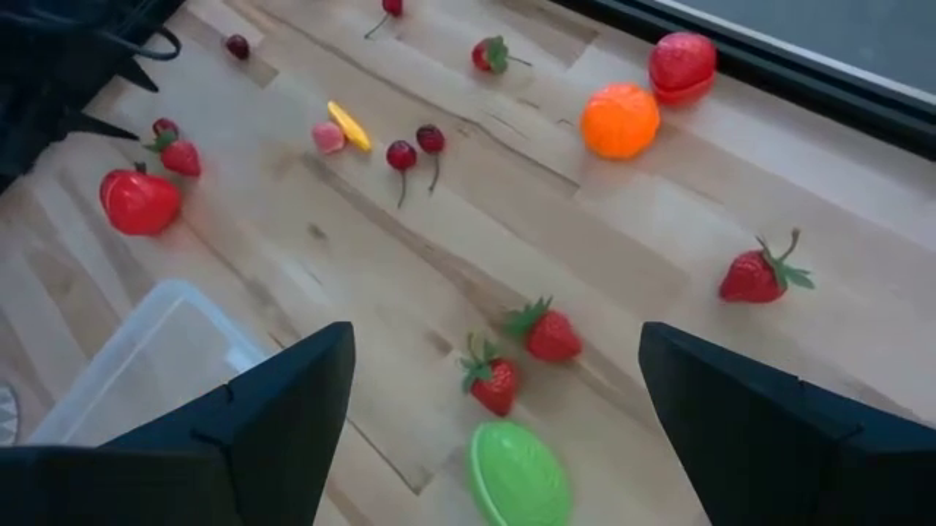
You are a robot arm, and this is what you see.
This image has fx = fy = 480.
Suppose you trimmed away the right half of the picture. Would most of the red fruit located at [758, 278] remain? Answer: no
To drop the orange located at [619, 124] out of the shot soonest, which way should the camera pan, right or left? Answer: left
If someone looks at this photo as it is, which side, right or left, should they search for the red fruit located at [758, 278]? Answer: right
